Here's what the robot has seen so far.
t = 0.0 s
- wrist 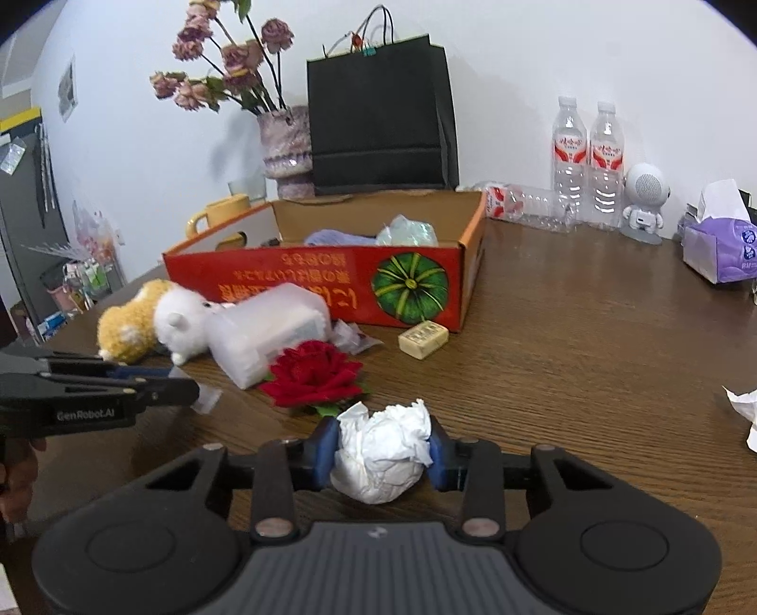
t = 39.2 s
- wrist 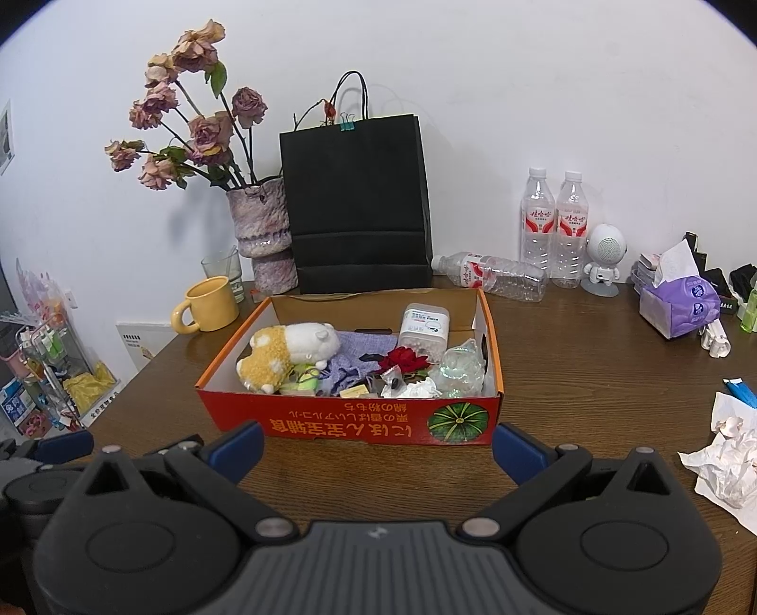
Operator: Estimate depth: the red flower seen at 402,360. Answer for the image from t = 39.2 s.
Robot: 0.424 m
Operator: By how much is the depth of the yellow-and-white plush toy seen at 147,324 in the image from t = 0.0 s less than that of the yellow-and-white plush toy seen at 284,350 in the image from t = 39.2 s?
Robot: 0.162 m
